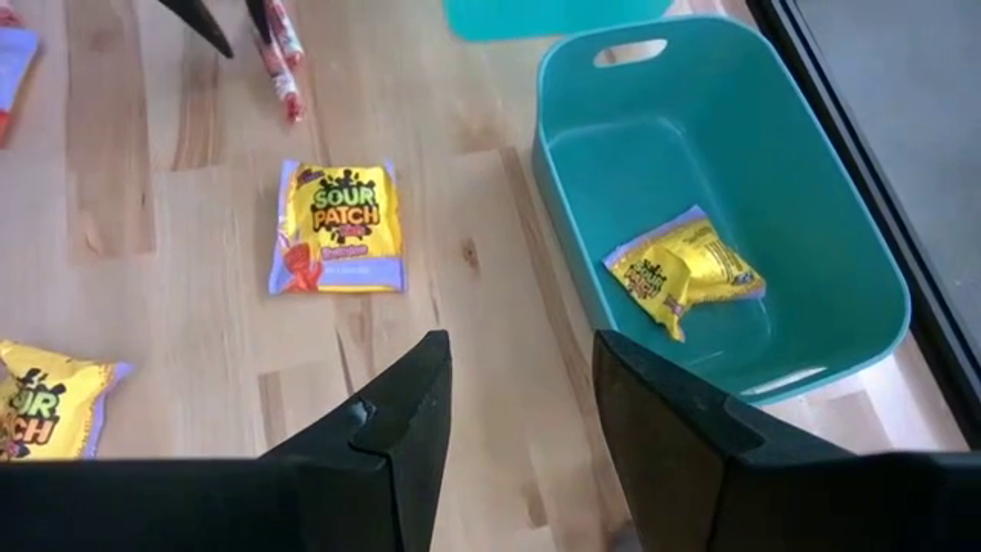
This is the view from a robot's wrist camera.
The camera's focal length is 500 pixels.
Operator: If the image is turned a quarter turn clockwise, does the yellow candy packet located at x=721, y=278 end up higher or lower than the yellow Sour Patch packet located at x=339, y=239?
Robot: lower
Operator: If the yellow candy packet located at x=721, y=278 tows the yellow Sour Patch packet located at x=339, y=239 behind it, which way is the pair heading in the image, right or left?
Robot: right
